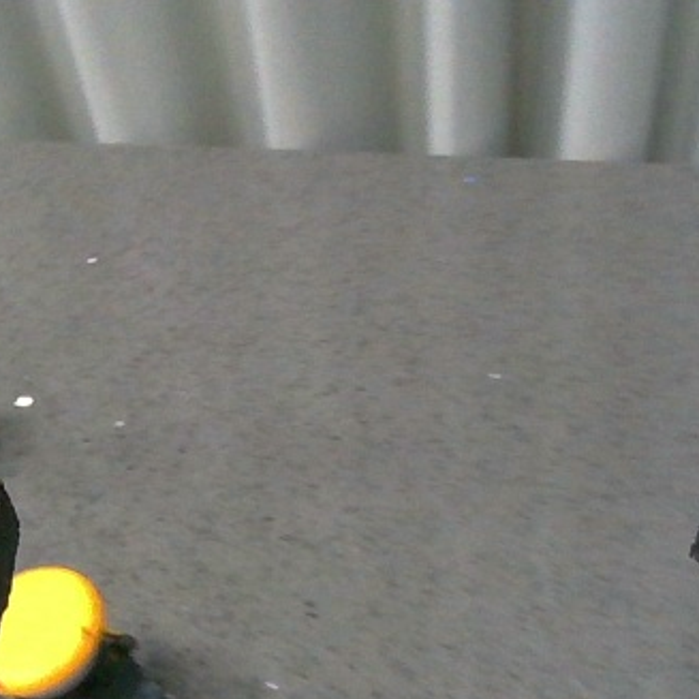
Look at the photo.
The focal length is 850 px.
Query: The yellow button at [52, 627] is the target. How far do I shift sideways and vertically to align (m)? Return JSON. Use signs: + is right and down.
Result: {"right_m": -0.068, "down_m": 0.126}
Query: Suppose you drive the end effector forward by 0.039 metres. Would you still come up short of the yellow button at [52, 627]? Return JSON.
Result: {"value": true}
